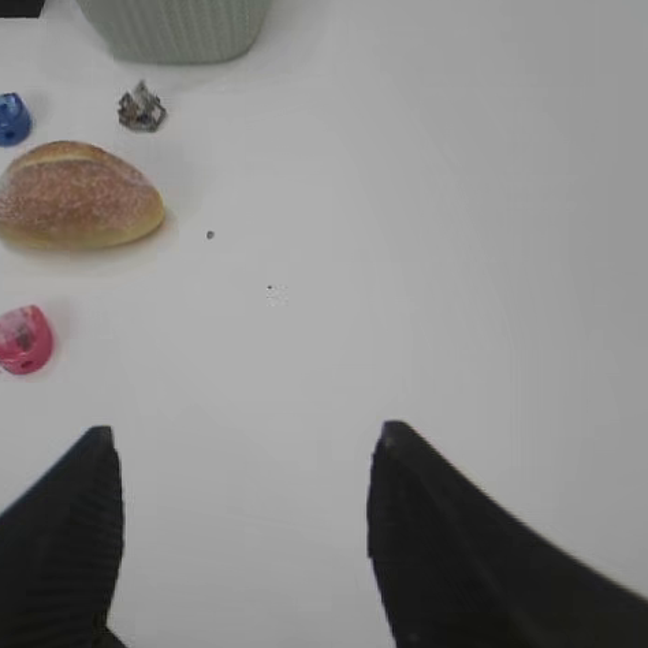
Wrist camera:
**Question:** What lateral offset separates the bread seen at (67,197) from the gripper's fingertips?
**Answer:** left: 0.098 m

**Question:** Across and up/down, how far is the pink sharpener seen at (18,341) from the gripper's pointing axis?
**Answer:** left: 0.130 m; down: 0.116 m

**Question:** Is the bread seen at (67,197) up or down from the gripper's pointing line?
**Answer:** down

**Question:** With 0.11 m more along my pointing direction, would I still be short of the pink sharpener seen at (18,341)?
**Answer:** yes

